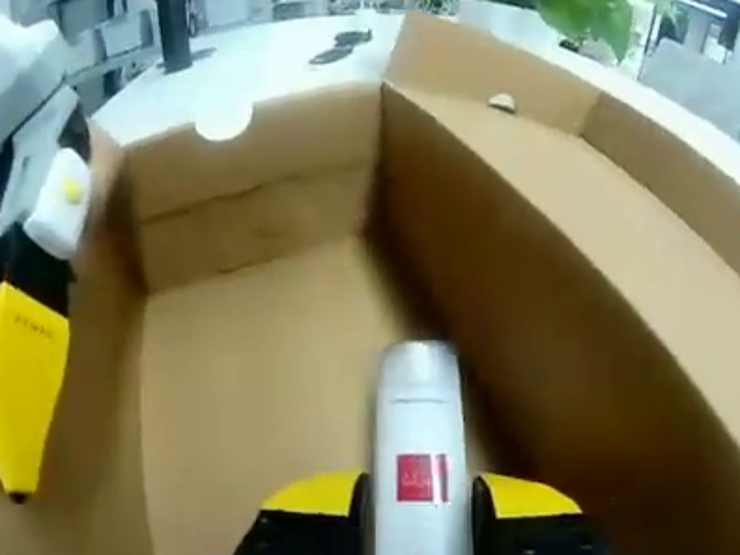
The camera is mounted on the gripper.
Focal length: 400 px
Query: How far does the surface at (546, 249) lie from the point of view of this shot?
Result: It's about 97 millimetres away.
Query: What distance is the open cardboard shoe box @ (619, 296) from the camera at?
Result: 75 millimetres from the camera.
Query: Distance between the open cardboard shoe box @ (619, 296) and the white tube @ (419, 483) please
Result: I get 80 millimetres.
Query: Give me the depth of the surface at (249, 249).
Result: 208 millimetres.
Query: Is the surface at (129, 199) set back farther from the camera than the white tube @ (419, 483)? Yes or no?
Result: yes
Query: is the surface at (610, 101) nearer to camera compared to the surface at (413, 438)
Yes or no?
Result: no
